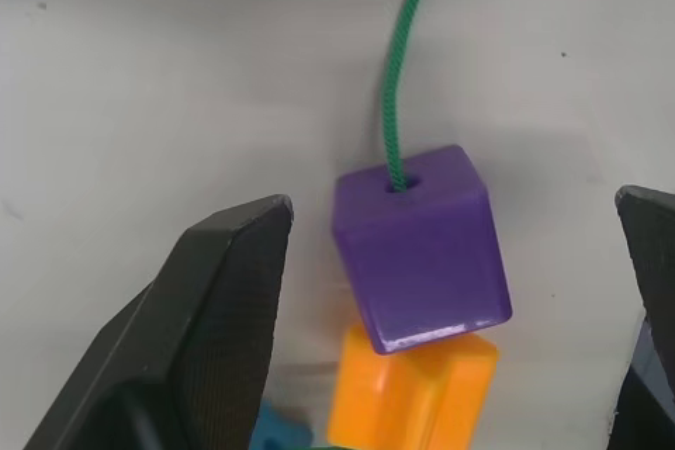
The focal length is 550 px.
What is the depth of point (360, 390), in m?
0.122
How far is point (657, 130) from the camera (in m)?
0.129
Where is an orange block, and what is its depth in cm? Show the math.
Position in the image: (409, 398)
Edge pixels: (333, 392), (478, 421)
Size in pixels = sqrt((478 - 333)^2 + (421 - 392)^2) = 148 px
Actual size ≈ 3.3 cm
Distance = focal length * actual size / size in pixels = 550 * 3.3 / 148 = 12.3 cm
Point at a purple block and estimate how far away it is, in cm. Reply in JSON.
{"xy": [418, 251], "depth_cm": 10.2}
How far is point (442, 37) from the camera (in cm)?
11.7
